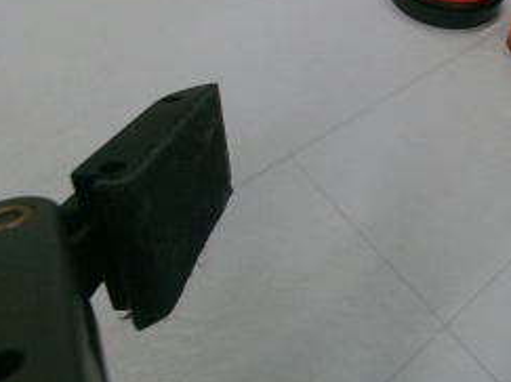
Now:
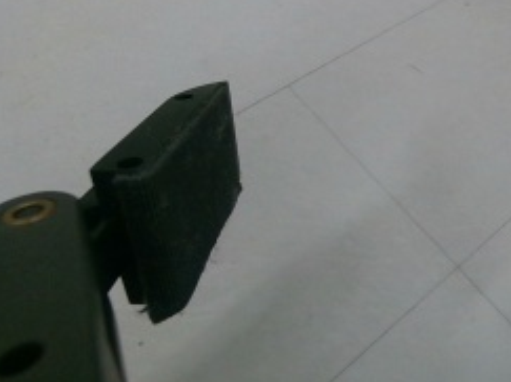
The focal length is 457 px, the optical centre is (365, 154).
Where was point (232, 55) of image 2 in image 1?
[239, 127]
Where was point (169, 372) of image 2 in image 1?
out of view
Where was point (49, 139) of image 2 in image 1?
hidden
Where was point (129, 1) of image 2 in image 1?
[145, 77]
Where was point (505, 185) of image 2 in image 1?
[488, 247]
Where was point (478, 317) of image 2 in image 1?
[465, 374]
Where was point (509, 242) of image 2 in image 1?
[493, 301]
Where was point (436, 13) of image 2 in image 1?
[424, 85]
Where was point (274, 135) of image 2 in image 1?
[277, 203]
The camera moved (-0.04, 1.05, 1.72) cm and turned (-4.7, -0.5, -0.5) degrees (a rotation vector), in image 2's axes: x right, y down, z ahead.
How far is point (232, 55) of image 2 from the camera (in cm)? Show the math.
Same point in image 1: (239, 127)
Lens distortion: small
Without the rotation = (239, 127) rotated by (4.7, 0.5, 0.5) degrees = (243, 88)
Disparity in y = 88 - 55 = 33 px
Pixels from centre = 88 - 154 = -66 px
Depth = (focal length × move down - pixels from centre × move ahead) / disparity = (457 × 1.05 - (-66) × 1.72) / 33 = (479.85 - (-113.52)) / 33 = 593.37 / 33 = 18.0 cm
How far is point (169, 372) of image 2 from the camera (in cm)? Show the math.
Same point in image 1: out of view, so can't triangulate
Depth ≈ 11.6 cm
